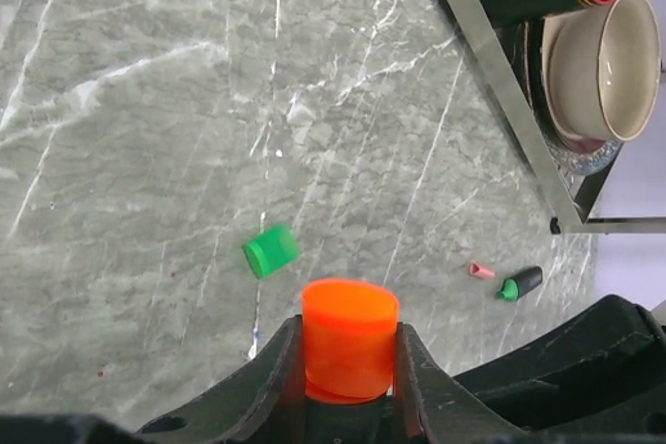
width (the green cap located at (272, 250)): 25 mm
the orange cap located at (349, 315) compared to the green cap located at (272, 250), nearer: the orange cap
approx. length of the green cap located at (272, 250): 35 mm
